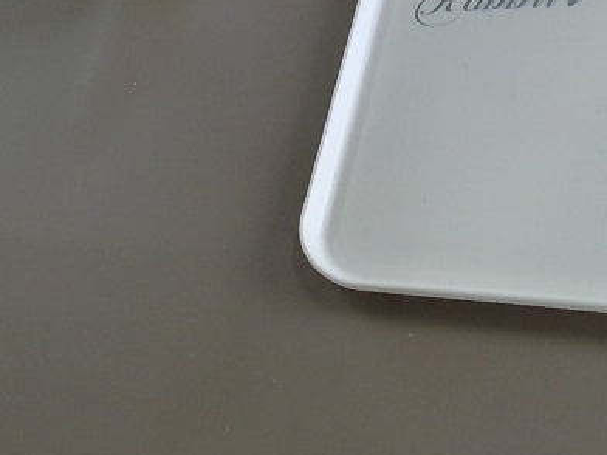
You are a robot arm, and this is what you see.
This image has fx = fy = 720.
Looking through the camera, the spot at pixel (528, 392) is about 28.0 cm away.
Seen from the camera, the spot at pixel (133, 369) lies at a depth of 34.3 cm.
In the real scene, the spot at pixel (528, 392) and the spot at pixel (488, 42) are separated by 18.3 cm, point to point.
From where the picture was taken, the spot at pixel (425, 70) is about 37.3 cm away.
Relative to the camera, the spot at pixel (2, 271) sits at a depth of 40.1 cm.
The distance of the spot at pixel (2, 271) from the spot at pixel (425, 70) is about 25.4 cm.
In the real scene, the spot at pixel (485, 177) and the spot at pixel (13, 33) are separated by 34.7 cm, point to point.
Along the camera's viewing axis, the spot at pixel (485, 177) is 33.2 cm out.
